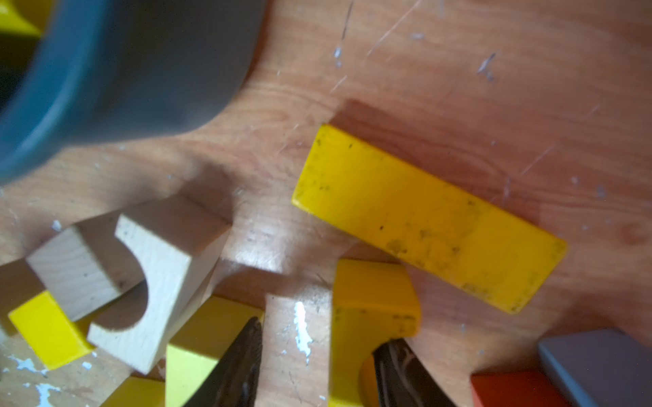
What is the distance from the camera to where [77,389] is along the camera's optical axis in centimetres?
15.3

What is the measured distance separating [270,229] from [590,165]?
0.123m

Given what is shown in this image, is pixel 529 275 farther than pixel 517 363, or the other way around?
pixel 517 363

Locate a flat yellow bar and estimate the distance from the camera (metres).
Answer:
(423, 218), 0.078 metres

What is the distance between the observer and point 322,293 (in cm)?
10.8

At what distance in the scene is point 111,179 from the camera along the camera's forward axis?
0.372 feet

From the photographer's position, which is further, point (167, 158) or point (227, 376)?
point (167, 158)

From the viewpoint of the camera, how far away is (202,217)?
3.84 inches

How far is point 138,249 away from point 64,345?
0.063 meters

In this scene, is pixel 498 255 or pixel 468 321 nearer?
pixel 498 255

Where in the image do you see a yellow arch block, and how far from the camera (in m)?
[370, 298], 0.076 m

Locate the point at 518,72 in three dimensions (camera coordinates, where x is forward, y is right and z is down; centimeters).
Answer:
(7.8, 6.8, -4.0)

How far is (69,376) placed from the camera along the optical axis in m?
0.152

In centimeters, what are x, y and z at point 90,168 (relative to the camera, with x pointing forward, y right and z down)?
(11.4, -11.5, -1.5)

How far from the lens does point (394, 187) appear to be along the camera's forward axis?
77 mm

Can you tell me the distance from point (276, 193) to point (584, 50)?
11.6 centimetres

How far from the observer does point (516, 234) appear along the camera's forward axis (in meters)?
0.074

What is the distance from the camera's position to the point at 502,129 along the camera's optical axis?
0.082 meters

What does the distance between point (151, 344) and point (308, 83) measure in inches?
4.52
